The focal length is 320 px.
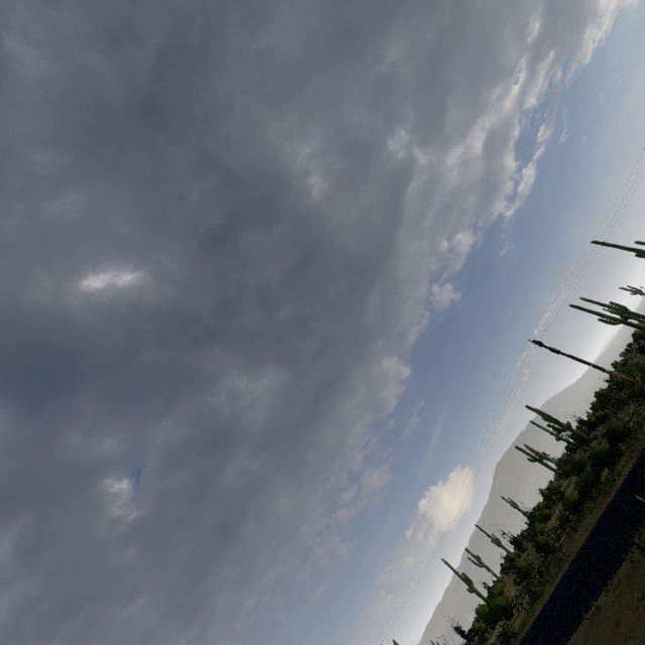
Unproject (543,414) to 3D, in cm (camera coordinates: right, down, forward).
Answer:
(3166, 1320, 4616)

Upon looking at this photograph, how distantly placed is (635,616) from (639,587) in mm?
1074

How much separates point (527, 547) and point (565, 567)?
3510cm

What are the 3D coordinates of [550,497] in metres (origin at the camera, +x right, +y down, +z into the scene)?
(37.14, 28.45, 52.47)

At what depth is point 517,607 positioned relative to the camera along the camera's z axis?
28.5 meters

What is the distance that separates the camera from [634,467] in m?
18.6

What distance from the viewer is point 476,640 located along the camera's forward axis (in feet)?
160

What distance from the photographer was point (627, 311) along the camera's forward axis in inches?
2156

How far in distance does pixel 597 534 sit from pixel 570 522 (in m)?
13.5

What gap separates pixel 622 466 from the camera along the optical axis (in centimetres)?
2073

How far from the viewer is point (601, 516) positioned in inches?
773

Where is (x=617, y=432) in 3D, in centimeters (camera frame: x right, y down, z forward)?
(2041, 764, 2233)

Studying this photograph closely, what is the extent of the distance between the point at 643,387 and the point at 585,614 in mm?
16297

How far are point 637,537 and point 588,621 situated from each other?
444 centimetres

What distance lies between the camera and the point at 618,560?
43.7ft

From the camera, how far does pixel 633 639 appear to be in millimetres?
9586

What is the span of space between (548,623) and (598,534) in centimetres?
560

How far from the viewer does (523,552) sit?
51531 mm
